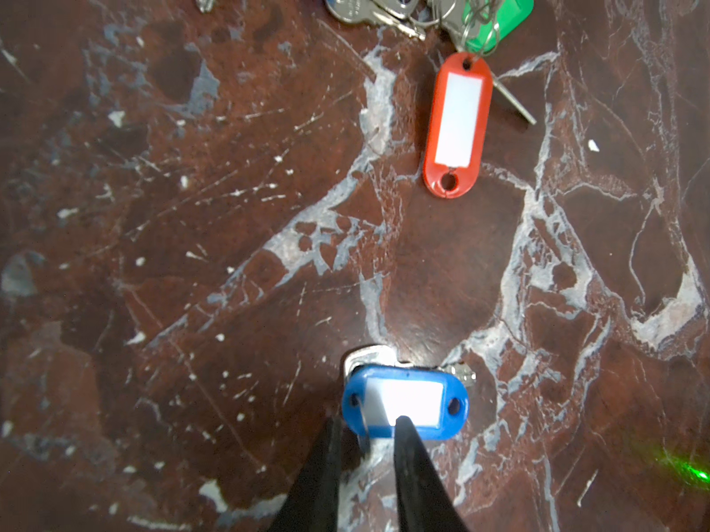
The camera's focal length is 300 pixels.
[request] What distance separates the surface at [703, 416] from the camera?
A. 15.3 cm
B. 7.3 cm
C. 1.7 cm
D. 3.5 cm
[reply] A
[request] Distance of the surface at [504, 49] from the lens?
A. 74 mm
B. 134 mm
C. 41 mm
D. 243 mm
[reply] B
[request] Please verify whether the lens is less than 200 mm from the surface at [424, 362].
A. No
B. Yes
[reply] B
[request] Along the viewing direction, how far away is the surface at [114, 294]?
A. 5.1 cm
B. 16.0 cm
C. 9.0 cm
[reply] C
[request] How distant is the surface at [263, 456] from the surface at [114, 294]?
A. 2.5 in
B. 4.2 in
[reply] A
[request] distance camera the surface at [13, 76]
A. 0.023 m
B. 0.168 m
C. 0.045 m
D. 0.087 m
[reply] D
